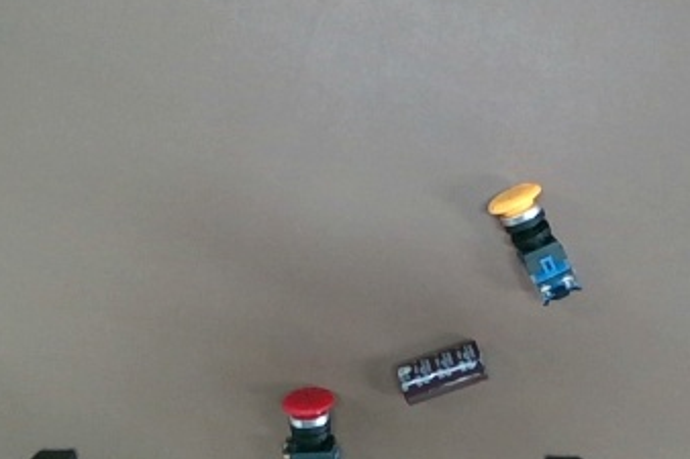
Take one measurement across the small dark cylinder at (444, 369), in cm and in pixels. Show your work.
True size ~ 6.1 cm
Endpoints: (399, 385), (480, 358)
Size in the image = sqrt((480 - 399)**2 + (385 - 358)**2) = 85 px
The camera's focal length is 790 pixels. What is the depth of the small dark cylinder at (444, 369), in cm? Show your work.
Distance from the camera = focal length * true size / size in the image = 790 * 6.1 / 85 = 56.7 cm
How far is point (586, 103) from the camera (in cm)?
56.3
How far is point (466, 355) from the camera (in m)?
0.56
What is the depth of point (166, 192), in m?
0.58
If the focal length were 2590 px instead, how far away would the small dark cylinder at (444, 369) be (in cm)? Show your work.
Distance from the camera = focal length * true size / size in the image = 2590 * 6.1 / 85 = 185.9 cm
